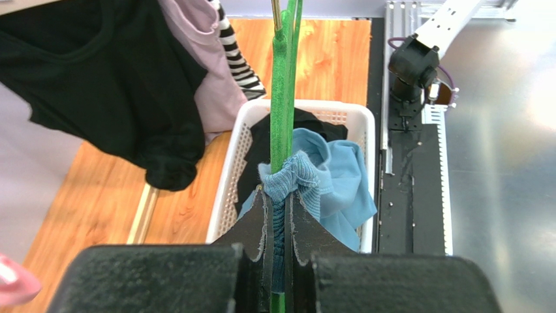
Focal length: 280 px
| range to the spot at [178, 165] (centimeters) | 58.9 |
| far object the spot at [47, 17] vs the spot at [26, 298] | spot at [47, 17] |
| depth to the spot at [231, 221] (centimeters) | 51.2 |
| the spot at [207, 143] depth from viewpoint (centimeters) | 66.1 |
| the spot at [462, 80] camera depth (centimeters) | 65.0 |
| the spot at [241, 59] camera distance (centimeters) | 60.8 |
